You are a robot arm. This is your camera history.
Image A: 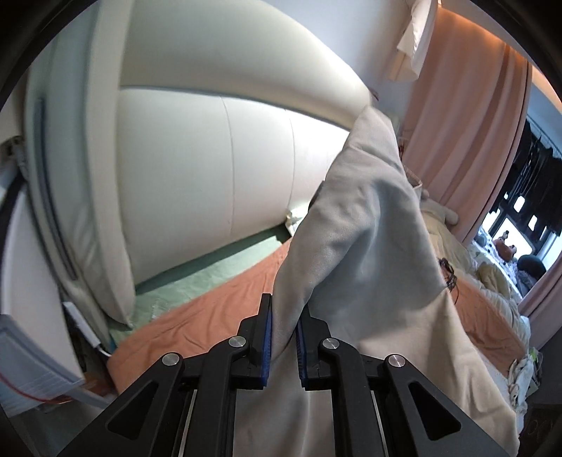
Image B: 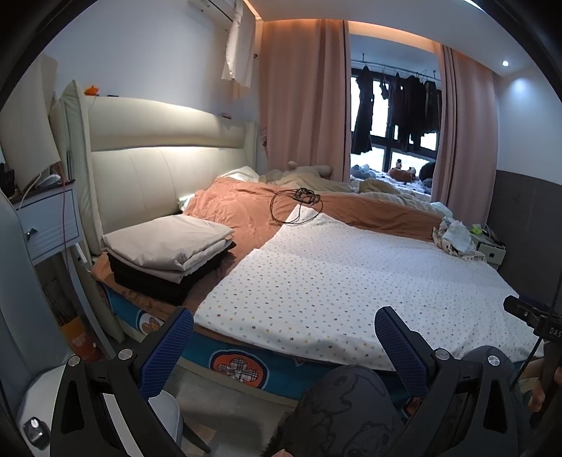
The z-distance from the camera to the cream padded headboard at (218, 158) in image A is 37.1 centimeters.
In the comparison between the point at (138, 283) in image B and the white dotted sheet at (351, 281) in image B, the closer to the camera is the point at (138, 283) in image B.
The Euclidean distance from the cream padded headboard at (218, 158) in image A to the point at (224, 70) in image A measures 17.8 centimeters.
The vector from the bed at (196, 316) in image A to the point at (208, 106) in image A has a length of 40.8 centimeters.
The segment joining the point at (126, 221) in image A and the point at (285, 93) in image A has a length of 45.9 centimeters.
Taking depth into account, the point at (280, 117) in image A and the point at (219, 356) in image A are 53.7 centimeters apart.
